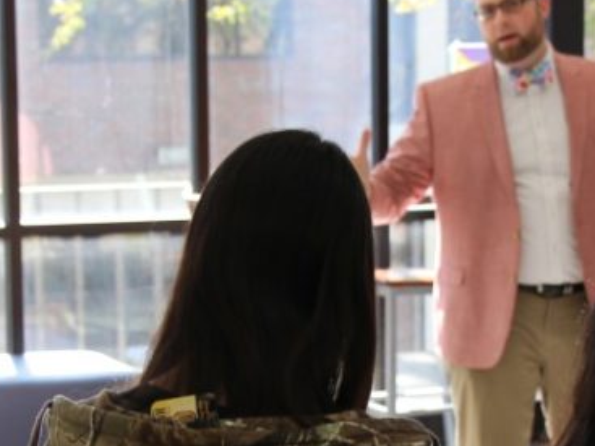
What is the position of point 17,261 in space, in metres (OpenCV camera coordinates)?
(-1.06, 0.15, 6.82)

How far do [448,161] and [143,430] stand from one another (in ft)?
9.24

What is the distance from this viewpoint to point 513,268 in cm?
444

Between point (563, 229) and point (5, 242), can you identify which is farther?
point (5, 242)

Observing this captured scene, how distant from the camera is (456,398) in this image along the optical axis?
4573 mm

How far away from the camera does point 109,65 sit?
6.88 metres

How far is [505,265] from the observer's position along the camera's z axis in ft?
14.6

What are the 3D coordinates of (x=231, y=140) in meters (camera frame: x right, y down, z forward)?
(-0.26, -0.33, 7.07)

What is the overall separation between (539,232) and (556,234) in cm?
4

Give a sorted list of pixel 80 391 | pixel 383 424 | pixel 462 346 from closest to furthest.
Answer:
pixel 383 424 → pixel 462 346 → pixel 80 391

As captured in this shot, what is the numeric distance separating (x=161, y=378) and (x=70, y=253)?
501 centimetres

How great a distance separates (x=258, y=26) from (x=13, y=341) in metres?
1.55

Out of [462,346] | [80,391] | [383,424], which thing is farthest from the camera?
[80,391]

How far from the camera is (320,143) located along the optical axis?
194 cm

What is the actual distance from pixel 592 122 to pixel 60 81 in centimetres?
283

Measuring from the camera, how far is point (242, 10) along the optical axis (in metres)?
6.99

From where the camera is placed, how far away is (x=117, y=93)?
6907 mm

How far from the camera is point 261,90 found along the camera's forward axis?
7071 millimetres

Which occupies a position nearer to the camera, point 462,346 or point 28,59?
point 462,346

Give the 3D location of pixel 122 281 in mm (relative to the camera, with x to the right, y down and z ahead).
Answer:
(-683, 228, 6993)

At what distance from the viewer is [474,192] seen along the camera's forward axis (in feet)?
14.9

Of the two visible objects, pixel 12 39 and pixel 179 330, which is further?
pixel 12 39

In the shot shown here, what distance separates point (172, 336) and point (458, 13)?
213 inches
